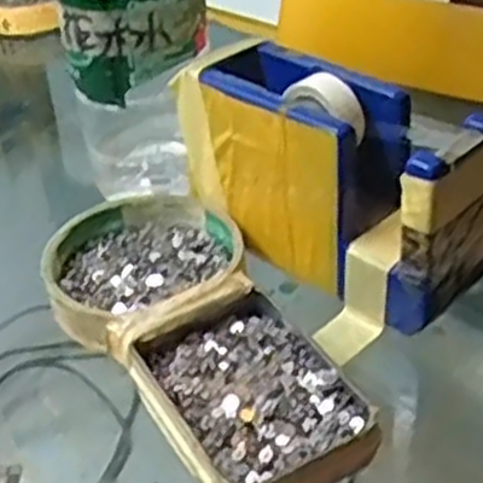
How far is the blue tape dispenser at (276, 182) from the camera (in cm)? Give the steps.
Edges: (297, 52), (297, 278)
Actual size ≈ 9.6 cm
Apparent size = 278 - 52 = 226 px
Focal length ≈ 890 px
Distance from the camera = focal length · actual size / apparent size = 890 · 9.6 / 226 = 37.8 cm
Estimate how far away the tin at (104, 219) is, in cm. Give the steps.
Edges: (56, 321), (229, 216)
Actual size ≈ 8.6 cm
Apparent size = √((229 - 56)² + (321 - 216)²) = 202 px
Distance from the camera = focal length · actual size / apparent size = 890 · 8.6 / 202 = 37.9 cm
